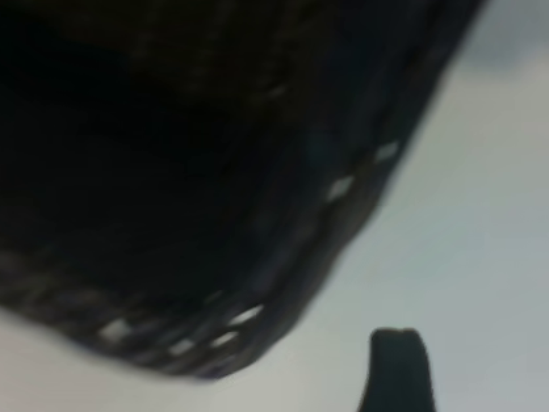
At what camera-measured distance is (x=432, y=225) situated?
0.287 metres

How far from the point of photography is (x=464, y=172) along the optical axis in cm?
28.3

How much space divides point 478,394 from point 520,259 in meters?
0.060

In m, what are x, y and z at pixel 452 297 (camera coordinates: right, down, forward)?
(0.076, 0.039, 0.288)

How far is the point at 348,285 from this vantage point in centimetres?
29.3

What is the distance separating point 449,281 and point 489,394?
0.050 meters

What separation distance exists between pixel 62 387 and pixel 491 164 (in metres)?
0.214

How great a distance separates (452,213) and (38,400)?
20.2 cm

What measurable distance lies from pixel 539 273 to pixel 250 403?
137mm

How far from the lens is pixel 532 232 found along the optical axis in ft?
0.926

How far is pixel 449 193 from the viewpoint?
0.935 ft

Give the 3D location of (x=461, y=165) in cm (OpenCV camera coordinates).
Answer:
(8.0, -1.7, 28.3)

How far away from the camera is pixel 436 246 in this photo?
288 millimetres

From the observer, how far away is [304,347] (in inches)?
11.73

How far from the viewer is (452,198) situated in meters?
0.285

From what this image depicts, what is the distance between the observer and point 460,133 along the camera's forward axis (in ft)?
0.924

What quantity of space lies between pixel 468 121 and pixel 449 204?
36 mm

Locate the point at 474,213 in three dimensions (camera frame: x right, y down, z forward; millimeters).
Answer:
(85, 3, 285)
